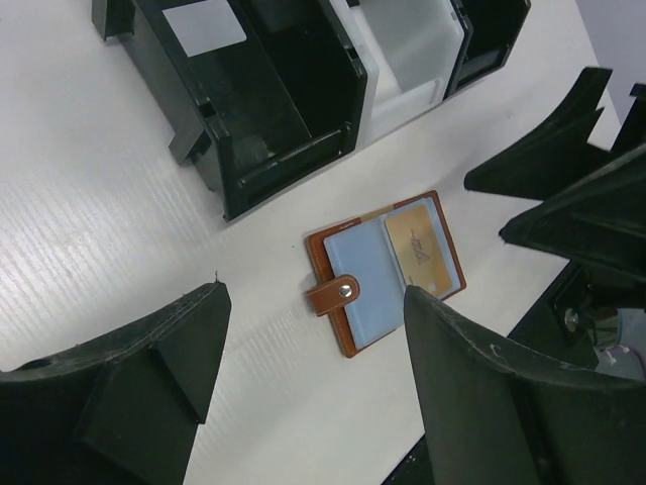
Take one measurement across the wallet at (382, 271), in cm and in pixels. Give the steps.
Physical size ≈ 9.9 cm
Opposite edges: (362, 217), (401, 323)
Apparent size = √((401 − 362)² + (323 − 217)²) = 113 px
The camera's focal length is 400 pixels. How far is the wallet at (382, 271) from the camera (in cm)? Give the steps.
Depth = focal length × physical size ÷ apparent size = 400 × 9.9 ÷ 113 = 35.0 cm
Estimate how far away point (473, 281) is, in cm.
41.2
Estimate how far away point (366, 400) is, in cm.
32.9
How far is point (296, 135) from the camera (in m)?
0.32
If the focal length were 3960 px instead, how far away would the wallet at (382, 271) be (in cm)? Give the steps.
Depth = focal length × physical size ÷ apparent size = 3960 × 9.9 ÷ 113 = 346.9 cm
